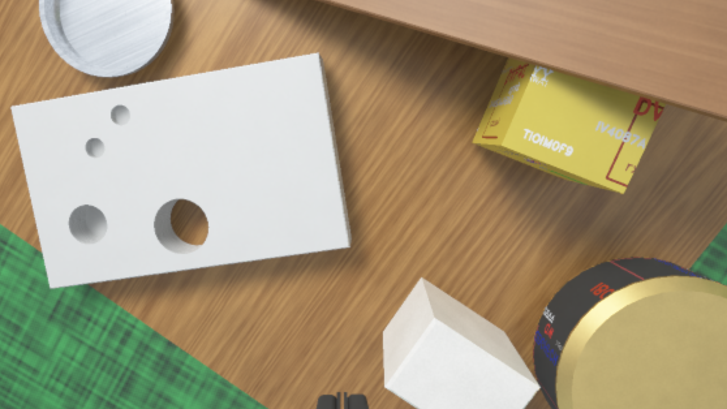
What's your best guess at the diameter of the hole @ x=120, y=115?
0.9 centimetres
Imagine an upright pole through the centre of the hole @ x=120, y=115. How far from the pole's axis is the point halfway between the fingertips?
13.3 centimetres
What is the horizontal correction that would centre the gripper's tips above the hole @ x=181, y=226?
8.5 centimetres
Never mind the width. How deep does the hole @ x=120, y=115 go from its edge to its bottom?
0.4 centimetres
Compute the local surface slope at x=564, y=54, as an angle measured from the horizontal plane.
19°
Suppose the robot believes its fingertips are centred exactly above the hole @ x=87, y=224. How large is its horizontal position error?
12.2 centimetres
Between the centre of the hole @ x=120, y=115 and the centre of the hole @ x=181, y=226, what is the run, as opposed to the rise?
5.3 centimetres
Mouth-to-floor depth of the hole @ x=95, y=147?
0.4 centimetres
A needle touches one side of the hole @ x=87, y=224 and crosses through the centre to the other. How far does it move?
1.7 centimetres
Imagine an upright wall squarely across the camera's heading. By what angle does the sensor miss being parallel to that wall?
81°
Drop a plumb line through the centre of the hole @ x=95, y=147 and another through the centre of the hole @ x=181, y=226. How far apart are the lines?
4.9 centimetres
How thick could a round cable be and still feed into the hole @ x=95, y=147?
0.9 centimetres
